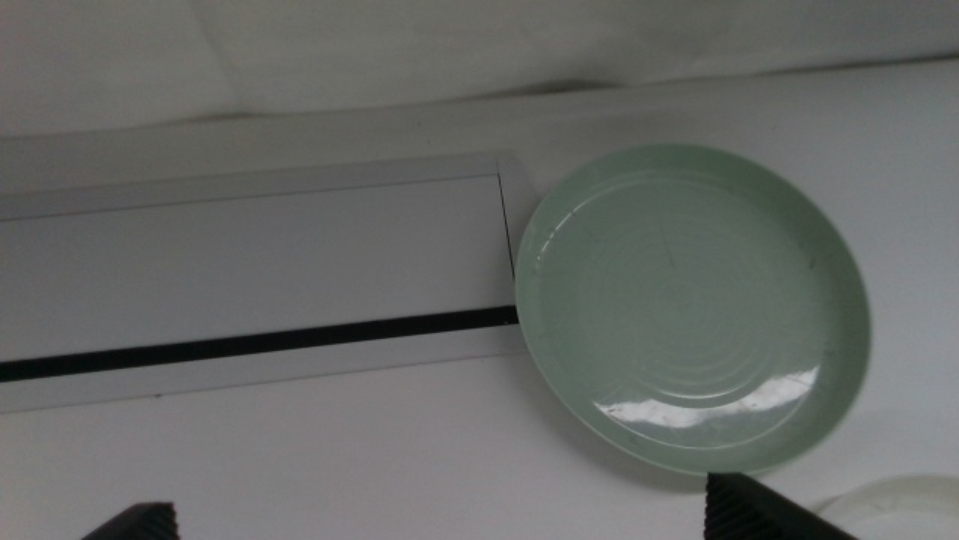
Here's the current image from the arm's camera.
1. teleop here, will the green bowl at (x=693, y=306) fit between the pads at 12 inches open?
Yes
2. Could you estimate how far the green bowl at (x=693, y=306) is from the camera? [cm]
37.4 centimetres, roughly.
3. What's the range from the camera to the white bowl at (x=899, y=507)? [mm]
331 millimetres or so.
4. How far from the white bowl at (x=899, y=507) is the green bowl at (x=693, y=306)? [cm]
It comes to 13.6 centimetres.
